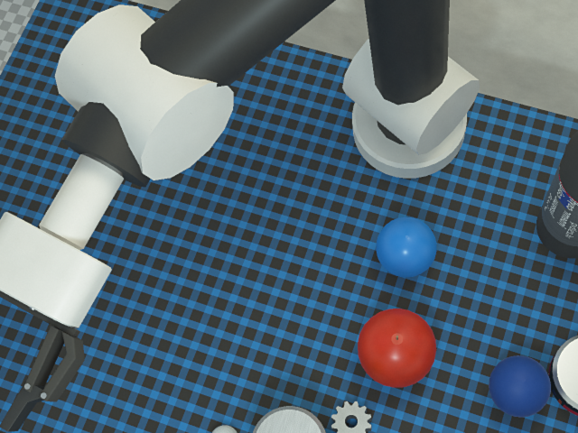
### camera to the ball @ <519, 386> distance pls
0.92 metres

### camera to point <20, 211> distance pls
1.11 metres

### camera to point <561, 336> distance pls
0.99 metres

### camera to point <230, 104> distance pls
0.79 metres

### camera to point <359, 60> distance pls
0.98 metres

